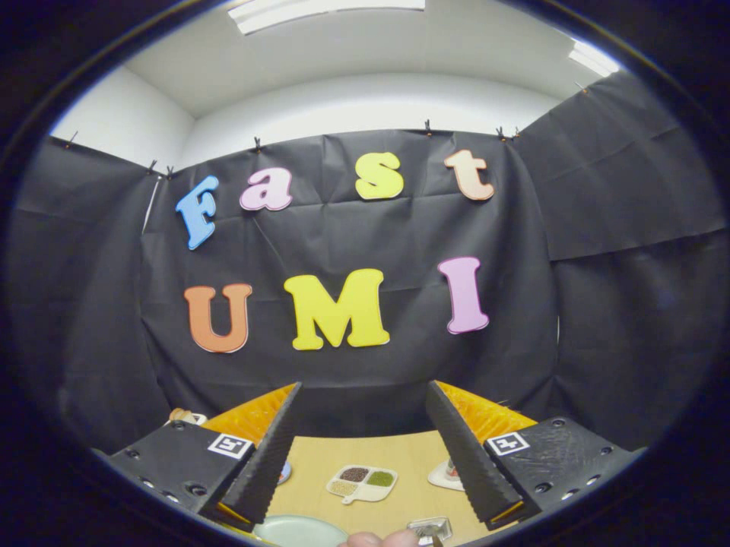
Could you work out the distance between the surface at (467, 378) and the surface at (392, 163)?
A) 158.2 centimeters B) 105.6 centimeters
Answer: B) 105.6 centimeters
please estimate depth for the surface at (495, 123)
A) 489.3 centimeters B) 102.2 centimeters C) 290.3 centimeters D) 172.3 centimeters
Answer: B) 102.2 centimeters
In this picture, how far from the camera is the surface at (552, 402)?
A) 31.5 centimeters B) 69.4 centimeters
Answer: B) 69.4 centimeters
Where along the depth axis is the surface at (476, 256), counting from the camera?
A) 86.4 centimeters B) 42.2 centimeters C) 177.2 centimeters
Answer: A) 86.4 centimeters
